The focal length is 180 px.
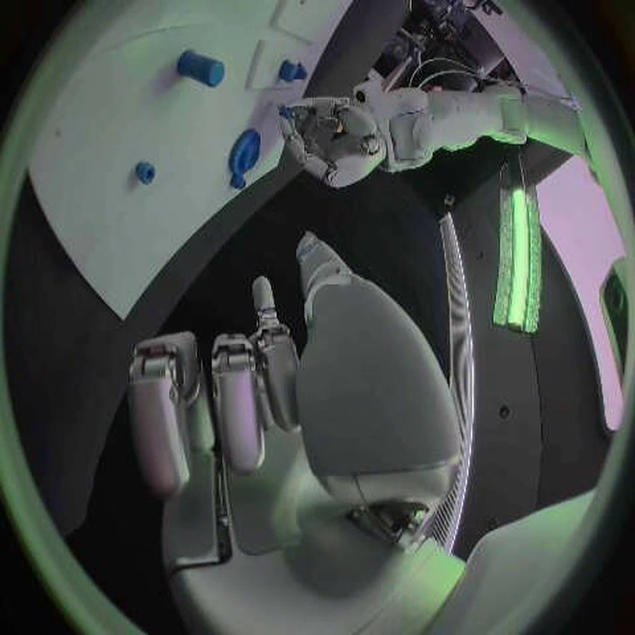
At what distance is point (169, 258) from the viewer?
0.20 m

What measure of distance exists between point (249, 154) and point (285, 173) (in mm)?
270

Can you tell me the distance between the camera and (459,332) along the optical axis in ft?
5.71

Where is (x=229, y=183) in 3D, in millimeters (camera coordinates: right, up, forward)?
(-133, 173, 237)

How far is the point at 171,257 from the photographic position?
0.20 meters

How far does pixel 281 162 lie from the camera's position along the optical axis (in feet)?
1.22

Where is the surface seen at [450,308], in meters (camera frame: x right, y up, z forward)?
(1.823, 0.091, 1.939)

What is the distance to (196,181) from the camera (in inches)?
6.58

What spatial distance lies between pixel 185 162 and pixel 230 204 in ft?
0.53

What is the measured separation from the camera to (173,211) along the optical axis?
0.16 metres

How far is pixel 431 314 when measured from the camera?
153.0 cm

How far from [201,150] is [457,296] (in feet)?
8.90

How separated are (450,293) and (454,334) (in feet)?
1.66

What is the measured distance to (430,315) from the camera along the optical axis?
4.940 feet

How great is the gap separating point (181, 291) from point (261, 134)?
269mm

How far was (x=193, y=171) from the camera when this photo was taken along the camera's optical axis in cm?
15.2

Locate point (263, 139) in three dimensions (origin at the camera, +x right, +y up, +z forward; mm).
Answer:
(-83, 244, 240)
